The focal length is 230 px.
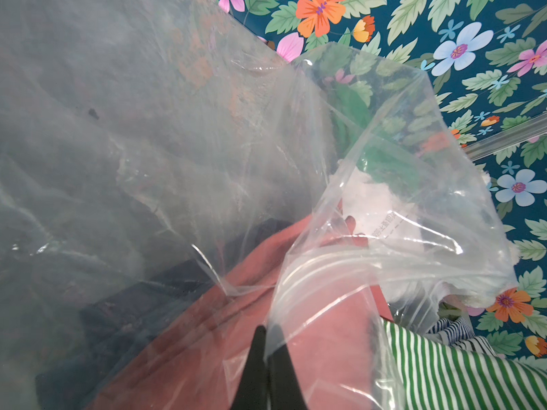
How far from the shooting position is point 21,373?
0.111 m

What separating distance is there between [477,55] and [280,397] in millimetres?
585

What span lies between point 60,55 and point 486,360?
341 mm

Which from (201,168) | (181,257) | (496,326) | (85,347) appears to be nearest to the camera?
(85,347)

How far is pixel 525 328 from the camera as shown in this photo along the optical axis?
531mm

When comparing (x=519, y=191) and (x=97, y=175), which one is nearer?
(x=97, y=175)

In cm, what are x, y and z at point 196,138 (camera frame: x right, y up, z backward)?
(-7.3, 5.8, -21.5)

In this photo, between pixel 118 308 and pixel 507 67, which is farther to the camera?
pixel 507 67

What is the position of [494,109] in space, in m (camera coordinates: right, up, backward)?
(0.510, 0.206, -0.527)

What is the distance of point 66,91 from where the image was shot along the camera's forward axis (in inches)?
6.31

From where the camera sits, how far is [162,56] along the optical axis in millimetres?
221

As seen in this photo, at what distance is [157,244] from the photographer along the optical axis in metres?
0.167

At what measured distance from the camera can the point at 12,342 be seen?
4.42 inches

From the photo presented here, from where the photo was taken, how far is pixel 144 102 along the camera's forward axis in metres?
0.194

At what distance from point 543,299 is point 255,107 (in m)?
0.745

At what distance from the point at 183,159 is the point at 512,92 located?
26.62 inches

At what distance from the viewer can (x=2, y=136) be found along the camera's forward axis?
0.132 m

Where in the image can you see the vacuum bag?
[362,199]
